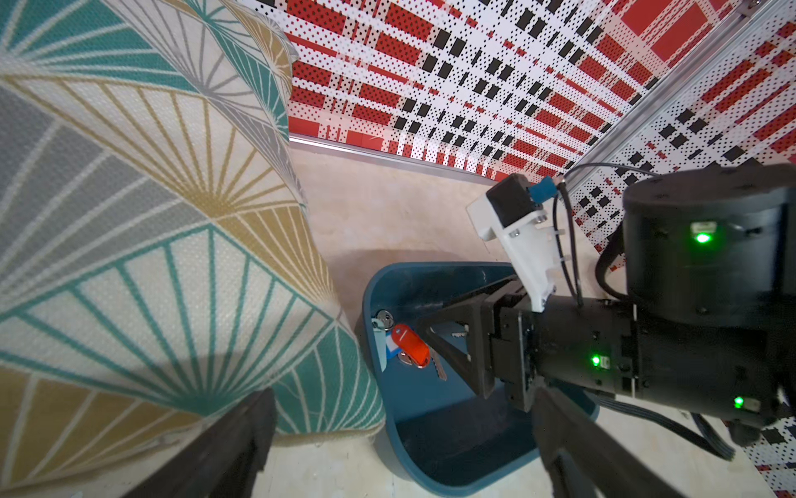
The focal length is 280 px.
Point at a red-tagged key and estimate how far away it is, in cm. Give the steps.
Pixel: (407, 339)
Edge pixels: (394, 327), (429, 362)
Apparent size = sqrt((429 - 394)^2 + (362 - 327)^2) = 49 px
Real size ≈ 4.8 cm
Depth = focal length * real size / apparent size = 280 * 4.8 / 49 = 27.4 cm
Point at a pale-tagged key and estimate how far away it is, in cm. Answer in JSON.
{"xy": [438, 367], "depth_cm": 29.0}
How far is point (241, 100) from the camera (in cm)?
19.7
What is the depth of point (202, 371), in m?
0.110
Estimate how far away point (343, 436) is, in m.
0.164
